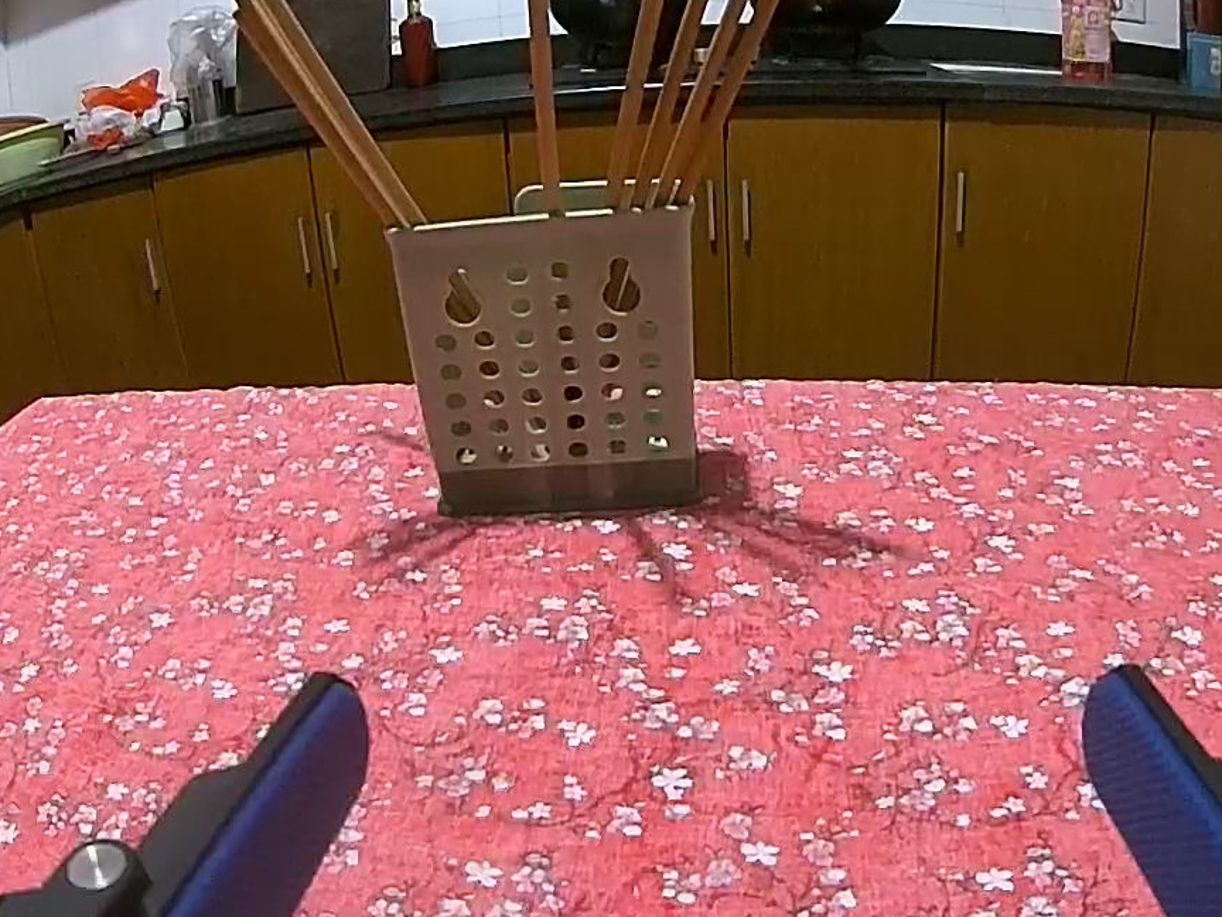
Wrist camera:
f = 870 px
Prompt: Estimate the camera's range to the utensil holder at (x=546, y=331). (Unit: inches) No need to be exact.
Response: Around 15in.

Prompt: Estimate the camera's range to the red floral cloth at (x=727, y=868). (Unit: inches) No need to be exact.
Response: Around 9in.

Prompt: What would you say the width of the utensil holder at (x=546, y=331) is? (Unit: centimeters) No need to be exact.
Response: Maybe 13cm.

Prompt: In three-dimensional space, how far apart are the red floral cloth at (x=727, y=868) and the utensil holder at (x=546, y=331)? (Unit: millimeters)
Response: My estimate is 236mm.

